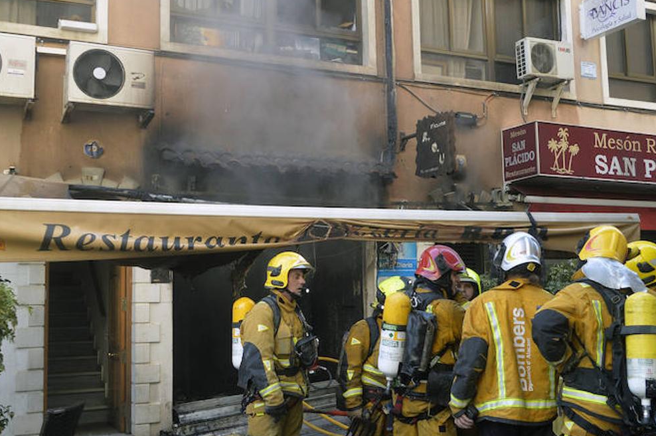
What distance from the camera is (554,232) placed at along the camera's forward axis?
5.85 meters

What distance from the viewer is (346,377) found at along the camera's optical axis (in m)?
5.61

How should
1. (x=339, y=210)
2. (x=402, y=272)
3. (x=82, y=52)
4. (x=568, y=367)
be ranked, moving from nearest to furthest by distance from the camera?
(x=568, y=367) < (x=339, y=210) < (x=82, y=52) < (x=402, y=272)

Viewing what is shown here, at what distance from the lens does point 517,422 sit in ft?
14.3

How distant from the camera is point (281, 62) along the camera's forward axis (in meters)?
9.54

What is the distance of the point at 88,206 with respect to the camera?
428cm

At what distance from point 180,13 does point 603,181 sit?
6.85 m

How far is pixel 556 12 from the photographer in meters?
12.0

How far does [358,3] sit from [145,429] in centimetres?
696

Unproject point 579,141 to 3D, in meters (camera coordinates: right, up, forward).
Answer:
(3.84, 1.17, 10.57)

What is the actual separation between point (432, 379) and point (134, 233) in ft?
7.85

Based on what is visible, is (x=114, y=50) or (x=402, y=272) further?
(x=402, y=272)

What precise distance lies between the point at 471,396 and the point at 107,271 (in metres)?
6.78

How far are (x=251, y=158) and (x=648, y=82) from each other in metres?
7.97

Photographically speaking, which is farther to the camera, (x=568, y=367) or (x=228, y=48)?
(x=228, y=48)

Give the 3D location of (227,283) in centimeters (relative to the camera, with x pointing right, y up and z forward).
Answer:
(-159, -104, 1059)

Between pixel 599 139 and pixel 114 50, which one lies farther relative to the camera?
pixel 599 139

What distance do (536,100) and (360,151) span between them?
338 cm

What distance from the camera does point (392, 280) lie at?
18.8ft

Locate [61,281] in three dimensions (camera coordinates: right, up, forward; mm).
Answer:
(-4835, -1156, 12055)

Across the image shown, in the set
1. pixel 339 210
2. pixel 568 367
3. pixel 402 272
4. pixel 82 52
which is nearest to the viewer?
pixel 568 367

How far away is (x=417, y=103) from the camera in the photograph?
1041 cm

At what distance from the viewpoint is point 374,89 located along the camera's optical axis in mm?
10171
